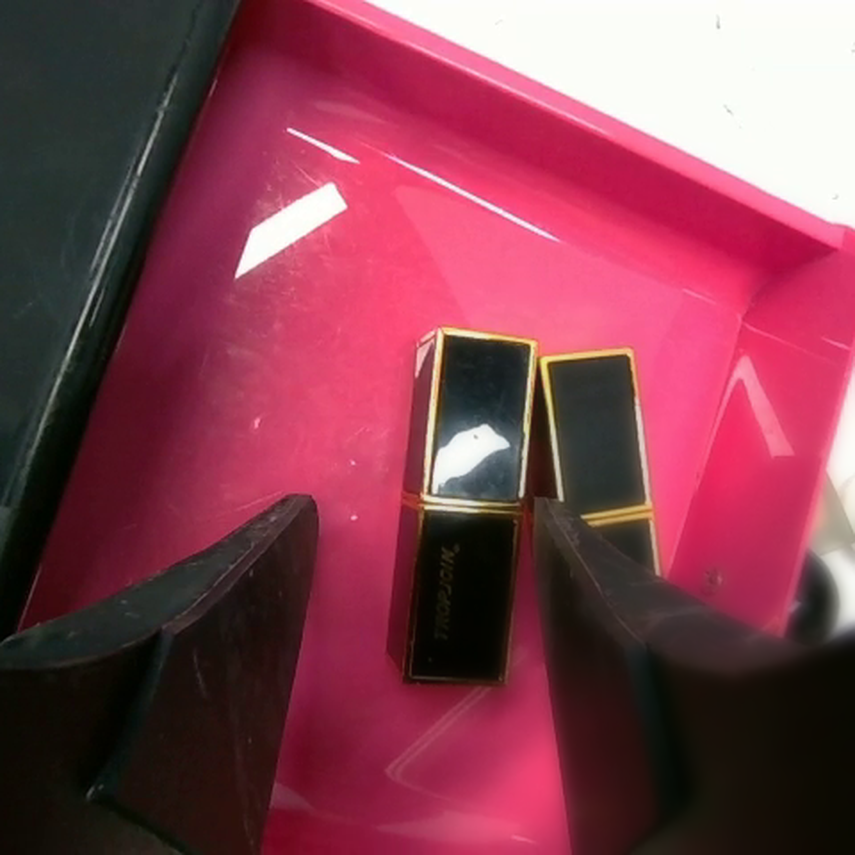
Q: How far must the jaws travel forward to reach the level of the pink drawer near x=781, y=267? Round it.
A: About 6 centimeters, forward only.
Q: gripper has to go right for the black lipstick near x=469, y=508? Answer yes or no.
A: yes
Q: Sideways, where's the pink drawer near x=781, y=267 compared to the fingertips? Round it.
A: It's 9 centimeters right.
